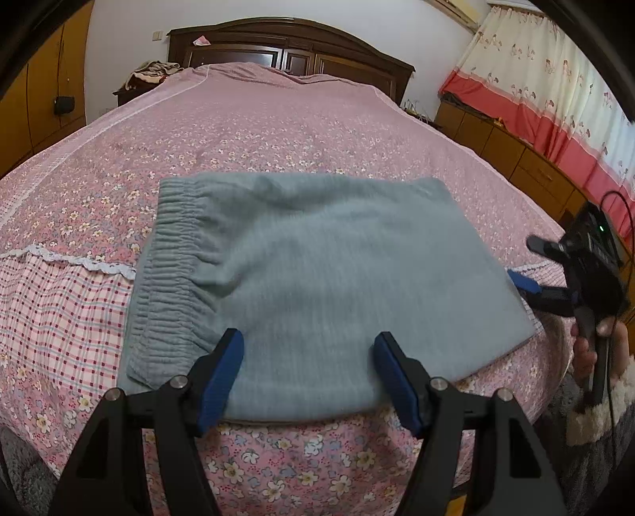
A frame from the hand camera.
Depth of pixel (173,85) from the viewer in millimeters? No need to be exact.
about 720 mm

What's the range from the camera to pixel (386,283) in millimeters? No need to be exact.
about 138 mm

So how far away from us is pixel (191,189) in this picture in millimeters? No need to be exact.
about 135 mm

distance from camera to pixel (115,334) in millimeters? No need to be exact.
about 97 mm

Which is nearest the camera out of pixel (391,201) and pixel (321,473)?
pixel (321,473)

